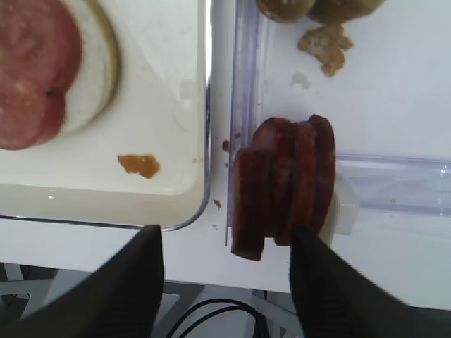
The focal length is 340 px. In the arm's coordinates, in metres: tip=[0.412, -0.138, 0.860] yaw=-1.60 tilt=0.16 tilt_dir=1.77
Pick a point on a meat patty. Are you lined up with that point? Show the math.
Meat patty: pixel (251, 167)
Going straight down, the gripper lands at: (233, 224)
Gap right in the image: about 0.005 m
Gap up in the image: about 0.020 m
Image right, in the arm's axes = (cos(yaw), sin(yaw)) = (cos(-1.60), sin(-1.60)) = (-0.029, -1.000)
Image up, in the arm's axes = (-sin(yaw), cos(yaw)) = (1.000, -0.029)
Move = gap right * image right + gap up * image up = 0.005 * (-0.029, -1.000) + 0.020 * (1.000, -0.029) = (0.020, -0.006) m
New position = tip + move = (0.412, -0.138) + (0.020, -0.006) = (0.432, -0.144) m
Length of the move = sqrt(0.020^2 + (-0.006)^2) = 0.021 m
Lined up (within 0.02 m)? 0.021 >= 0.02, so no
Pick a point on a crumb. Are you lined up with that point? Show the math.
Crumb: pixel (325, 42)
Going straight down, the gripper lands at: (233, 224)
Gap right in the image: about 0.035 m
Gap up in the image: about 0.062 m
Image right, in the arm's axes = (cos(yaw), sin(yaw)) = (cos(-1.60), sin(-1.60)) = (-0.029, -1.000)
Image up, in the arm's axes = (-sin(yaw), cos(yaw)) = (1.000, -0.029)
Move = gap right * image right + gap up * image up = 0.035 * (-0.029, -1.000) + 0.062 * (1.000, -0.029) = (0.061, -0.037) m
New position = tip + move = (0.412, -0.138) + (0.061, -0.037) = (0.473, -0.175) m
Length of the move = sqrt(0.061^2 + (-0.037)^2) = 0.071 m
Lined up (within 0.02 m)? 0.071 >= 0.02, so no
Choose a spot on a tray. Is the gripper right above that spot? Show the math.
Tray: pixel (69, 179)
Going straight down, the gripper lands at: (233, 224)
Gap right in the image: about -0.116 m
Gap up in the image: about -0.024 m (measured in the arm's xy plane; from this camera angle, the point appears above the landing spot)
Image right, in the arm's axes = (cos(yaw), sin(yaw)) = (cos(-1.60), sin(-1.60)) = (-0.029, -1.000)
Image up, in the arm's axes = (-sin(yaw), cos(yaw)) = (1.000, -0.029)
Move = gap right * image right + gap up * image up = -0.116 * (-0.029, -1.000) + (-0.024) * (1.000, -0.029) = (-0.021, 0.117) m
New position = tip + move = (0.412, -0.138) + (-0.021, 0.117) = (0.391, -0.021) m
Length of the move = sqrt((-0.021)^2 + 0.117^2) = 0.119 m
Lined up (within 0.02 m)? 0.119 >= 0.02, so no
